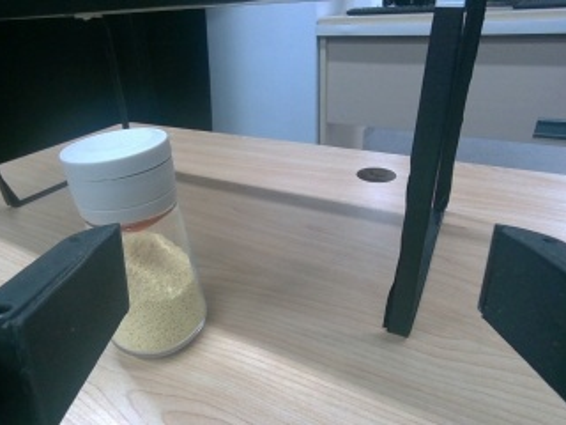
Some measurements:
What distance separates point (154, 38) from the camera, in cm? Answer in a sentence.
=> Point (154, 38) lies at roughly 159.8 cm from the camera.
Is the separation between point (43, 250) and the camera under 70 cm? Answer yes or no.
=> Yes.
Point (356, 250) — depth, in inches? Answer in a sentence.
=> Point (356, 250) appears at a camera distance of 17.2 in.
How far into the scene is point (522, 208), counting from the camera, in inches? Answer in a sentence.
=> From the viewpoint of this photo, point (522, 208) is 20.6 in away.
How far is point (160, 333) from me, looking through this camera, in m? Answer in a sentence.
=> Point (160, 333) sits 0.291 m from the camera.
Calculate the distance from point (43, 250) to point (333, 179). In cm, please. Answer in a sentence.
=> Between point (43, 250) and point (333, 179), the distance is 42.1 cm.
